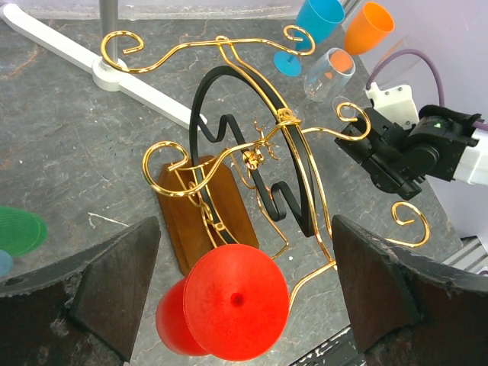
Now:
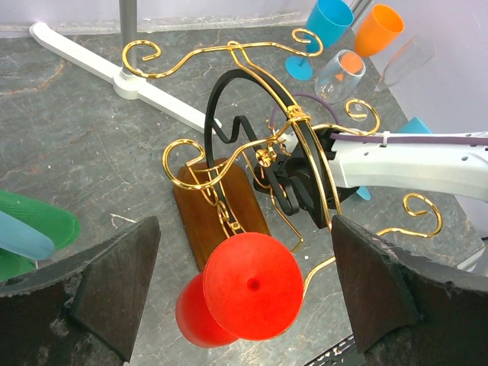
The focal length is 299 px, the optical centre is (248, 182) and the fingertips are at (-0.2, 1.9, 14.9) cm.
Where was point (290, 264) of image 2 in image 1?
[276, 278]
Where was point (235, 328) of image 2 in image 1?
[217, 347]
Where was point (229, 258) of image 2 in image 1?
[212, 271]
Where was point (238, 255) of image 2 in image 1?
[221, 268]
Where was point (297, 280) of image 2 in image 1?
[283, 295]
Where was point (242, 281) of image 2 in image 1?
[225, 296]
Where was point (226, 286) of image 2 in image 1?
[208, 302]
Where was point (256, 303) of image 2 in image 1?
[239, 320]
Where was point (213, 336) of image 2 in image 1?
[193, 346]
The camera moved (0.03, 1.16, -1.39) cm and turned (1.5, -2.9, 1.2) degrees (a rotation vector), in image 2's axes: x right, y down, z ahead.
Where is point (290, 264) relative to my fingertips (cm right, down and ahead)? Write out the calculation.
Same point in image 1: (276, 278)
Lens distortion: small
Corrected for the turn = (276, 278) rotated by (-1.5, 2.9, -1.2) degrees = (294, 287)
Shift in y = 287 - 264 = 23 px
Pixels from centre = 287 - 182 = 105 px
Depth = (focal length * move down - pixels from centre * move ahead) / shift = (299 * 1.16 - 105 * (-1.39)) / 23 = (346.84 - (-145.95)) / 23 = 492.79 / 23 = 21.4 cm
Right of the camera = (x - centre x) * depth / focal length = (290 - 248) * 21.4 / 299 = 3.0 cm
Down from the camera = (y - centre y) * depth / focal length = (264 - 182) * 21.4 / 299 = 5.9 cm
From the fingertips = (right, down, depth) - fingertips = (3.0, 5.9, 21.4) - (-0.2, 1.9, 14.9) = (3.2, 4.0, 6.5) cm
If I closed now, would that point be between the fingertips? no
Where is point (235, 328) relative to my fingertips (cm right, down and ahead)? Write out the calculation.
Same point in image 1: (217, 347)
Lens distortion: small
Corrected for the turn = (217, 347) rotated by (-1.5, 2.9, -1.2) degrees = (235, 357)
Shift in y = 357 - 328 = 29 px
Pixels from centre = 357 - 182 = 175 px
Depth = (focal length * move down - pixels from centre * move ahead) / shift = (299 * 1.16 - 175 * (-1.39)) / 29 = (346.84 - (-243.25)) / 29 = 590.09 / 29 = 20.3 cm
Right of the camera = (x - centre x) * depth / focal length = (235 - 248) * 20.3 / 299 = -0.9 cm
Down from the camera = (y - centre y) * depth / focal length = (328 - 182) * 20.3 / 299 = 9.9 cm
From the fingertips = (right, down, depth) - fingertips = (-0.9, 9.9, 20.3) - (-0.2, 1.9, 14.9) = (-0.7, 8.0, 5.4) cm
If I closed now, would that point be between the fingertips? no
